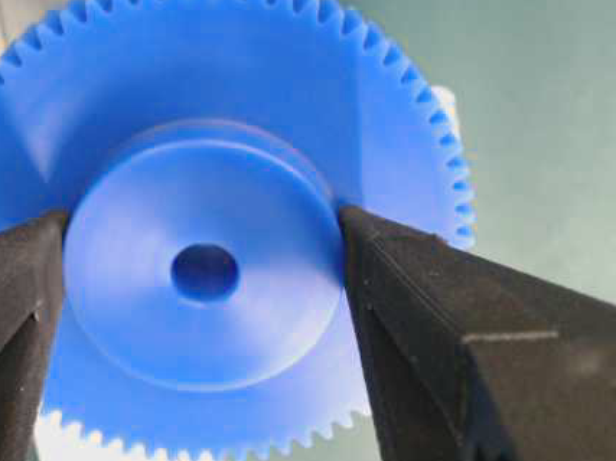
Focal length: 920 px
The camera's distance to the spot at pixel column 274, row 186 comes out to 6.0 inches.
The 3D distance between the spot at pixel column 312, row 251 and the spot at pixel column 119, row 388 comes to 2.0 inches.
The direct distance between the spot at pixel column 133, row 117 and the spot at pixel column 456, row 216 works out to 2.5 inches.
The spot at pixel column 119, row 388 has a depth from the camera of 7.0 inches.
